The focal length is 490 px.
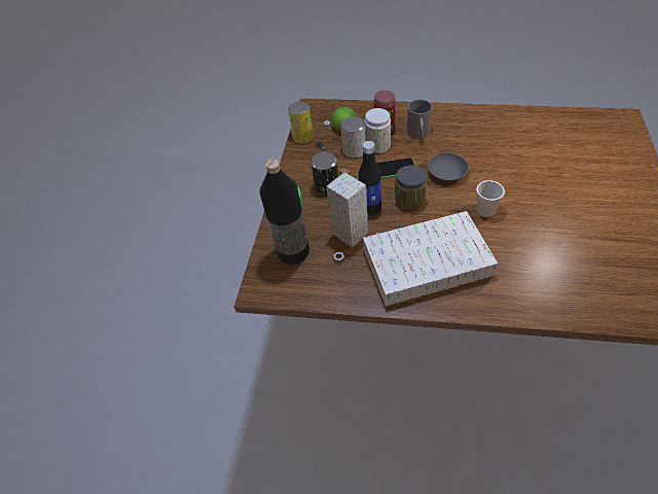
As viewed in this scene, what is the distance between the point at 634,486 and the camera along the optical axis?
1.64 m

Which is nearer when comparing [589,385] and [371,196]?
[371,196]

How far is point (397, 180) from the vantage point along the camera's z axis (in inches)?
52.28

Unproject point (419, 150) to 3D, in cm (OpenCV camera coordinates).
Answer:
(29.0, -30.5, 153.4)

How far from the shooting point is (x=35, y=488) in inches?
73.16

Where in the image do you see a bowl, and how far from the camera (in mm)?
[447, 167], 1471 mm

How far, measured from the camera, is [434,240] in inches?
48.72

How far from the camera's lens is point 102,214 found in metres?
2.72

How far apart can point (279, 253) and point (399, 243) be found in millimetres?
314

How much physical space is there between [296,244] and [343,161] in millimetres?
413

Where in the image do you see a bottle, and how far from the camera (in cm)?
(371, 178), 127.1 cm

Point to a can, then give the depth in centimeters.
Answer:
(324,171), 136.7 centimeters

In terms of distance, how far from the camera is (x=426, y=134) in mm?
1561

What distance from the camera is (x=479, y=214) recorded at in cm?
134.5

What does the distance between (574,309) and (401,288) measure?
0.42 m

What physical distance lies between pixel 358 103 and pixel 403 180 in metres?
0.53

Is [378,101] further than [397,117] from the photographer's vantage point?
No

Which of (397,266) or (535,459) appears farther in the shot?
(535,459)

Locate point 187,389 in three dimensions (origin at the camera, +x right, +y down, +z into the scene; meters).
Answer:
(-0.573, 0.580, 2.038)

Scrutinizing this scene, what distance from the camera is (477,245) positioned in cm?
121.4

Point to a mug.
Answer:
(418, 121)
